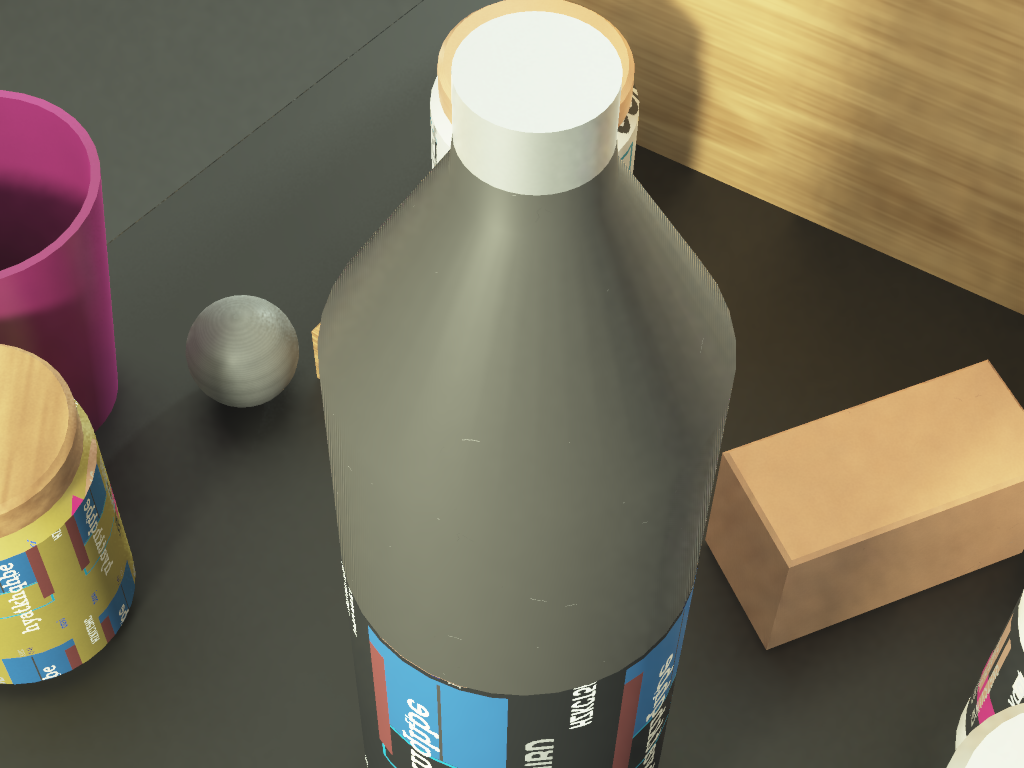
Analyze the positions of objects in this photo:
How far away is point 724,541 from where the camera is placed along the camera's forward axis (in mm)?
603

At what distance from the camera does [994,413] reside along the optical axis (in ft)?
1.923

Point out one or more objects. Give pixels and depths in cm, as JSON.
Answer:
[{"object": "bottle", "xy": [523, 427], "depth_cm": 34.6}, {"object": "block", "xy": [871, 503], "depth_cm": 56.5}]

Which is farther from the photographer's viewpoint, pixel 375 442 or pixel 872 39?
pixel 872 39

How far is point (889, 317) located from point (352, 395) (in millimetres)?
363

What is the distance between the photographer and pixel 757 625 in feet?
1.961

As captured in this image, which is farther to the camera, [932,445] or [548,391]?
[932,445]

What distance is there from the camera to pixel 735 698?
23.16 inches

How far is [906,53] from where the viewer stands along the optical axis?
622 millimetres

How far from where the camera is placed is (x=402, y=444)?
0.356 m

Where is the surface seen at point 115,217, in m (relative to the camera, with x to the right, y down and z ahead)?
(-0.411, -0.173, 1.879)

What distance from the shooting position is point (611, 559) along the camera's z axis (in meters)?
0.375

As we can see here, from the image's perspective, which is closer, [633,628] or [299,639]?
[633,628]

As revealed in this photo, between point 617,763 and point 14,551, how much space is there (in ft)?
0.609

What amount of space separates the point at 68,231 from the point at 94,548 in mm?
97

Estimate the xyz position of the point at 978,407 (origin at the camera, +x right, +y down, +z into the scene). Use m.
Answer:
(0.151, 0.008, 0.588)

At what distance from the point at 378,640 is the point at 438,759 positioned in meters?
0.047

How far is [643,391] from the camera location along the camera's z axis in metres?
0.350
